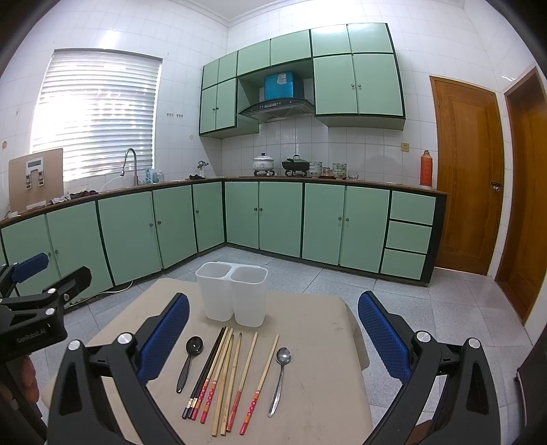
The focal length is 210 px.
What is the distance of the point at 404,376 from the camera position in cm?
5.8

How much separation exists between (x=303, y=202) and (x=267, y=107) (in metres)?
1.023

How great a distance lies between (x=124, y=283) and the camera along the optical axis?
1.368 metres

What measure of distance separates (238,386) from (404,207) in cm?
158.7

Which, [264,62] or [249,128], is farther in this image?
[249,128]

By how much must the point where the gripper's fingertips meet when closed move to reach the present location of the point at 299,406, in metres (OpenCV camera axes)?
(0.041, 0.235, 0.114)

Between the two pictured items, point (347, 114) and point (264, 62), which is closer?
point (347, 114)

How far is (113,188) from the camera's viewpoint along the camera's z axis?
5.159ft

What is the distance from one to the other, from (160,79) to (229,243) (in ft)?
7.160

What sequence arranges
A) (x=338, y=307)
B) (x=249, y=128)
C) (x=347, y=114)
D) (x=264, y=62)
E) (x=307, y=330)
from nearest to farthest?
(x=307, y=330) < (x=338, y=307) < (x=347, y=114) < (x=264, y=62) < (x=249, y=128)

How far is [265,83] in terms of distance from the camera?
191.5 centimetres

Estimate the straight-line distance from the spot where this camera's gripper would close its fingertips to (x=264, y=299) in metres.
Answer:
0.307

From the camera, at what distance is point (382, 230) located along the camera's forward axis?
1.503m

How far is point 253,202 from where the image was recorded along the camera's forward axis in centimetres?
208.5

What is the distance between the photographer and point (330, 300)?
1.783 feet

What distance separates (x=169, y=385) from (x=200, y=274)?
24.7 cm

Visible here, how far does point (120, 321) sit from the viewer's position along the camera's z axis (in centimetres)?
39.5

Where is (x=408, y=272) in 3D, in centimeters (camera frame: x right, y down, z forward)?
(112.1, 32.9, 145.3)

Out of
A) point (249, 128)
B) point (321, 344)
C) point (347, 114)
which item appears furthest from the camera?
point (249, 128)

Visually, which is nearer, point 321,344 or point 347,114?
point 321,344

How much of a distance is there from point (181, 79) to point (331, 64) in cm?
178.0

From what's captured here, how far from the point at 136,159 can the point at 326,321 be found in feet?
7.326

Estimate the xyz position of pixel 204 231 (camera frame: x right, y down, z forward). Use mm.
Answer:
(-707, -9, 2075)

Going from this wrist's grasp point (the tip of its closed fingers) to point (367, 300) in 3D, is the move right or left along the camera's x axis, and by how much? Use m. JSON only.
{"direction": "right", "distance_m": 0.051}

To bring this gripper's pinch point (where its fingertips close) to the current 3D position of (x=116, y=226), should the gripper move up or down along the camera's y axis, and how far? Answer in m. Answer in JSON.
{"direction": "up", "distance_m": 0.082}

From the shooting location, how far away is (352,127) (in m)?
1.880

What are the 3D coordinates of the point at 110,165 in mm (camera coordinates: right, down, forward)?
(-1576, -654, 1494)
